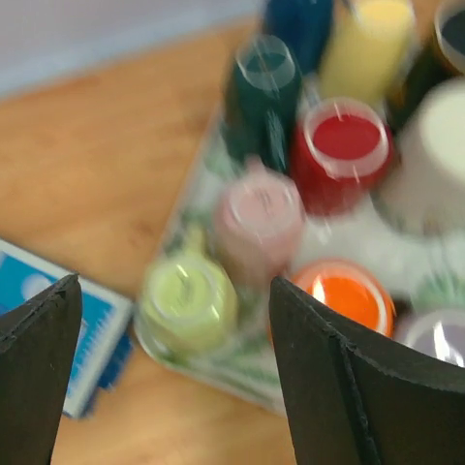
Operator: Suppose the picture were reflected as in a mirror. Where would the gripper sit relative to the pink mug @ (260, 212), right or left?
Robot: Right.
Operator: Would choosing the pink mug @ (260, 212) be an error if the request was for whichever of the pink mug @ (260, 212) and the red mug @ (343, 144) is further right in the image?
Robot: Yes.
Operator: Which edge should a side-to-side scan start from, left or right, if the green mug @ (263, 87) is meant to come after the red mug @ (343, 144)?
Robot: Right.
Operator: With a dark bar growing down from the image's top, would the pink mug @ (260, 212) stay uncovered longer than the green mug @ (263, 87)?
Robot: Yes.
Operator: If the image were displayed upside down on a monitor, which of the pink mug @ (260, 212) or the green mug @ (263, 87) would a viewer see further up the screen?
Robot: The pink mug.
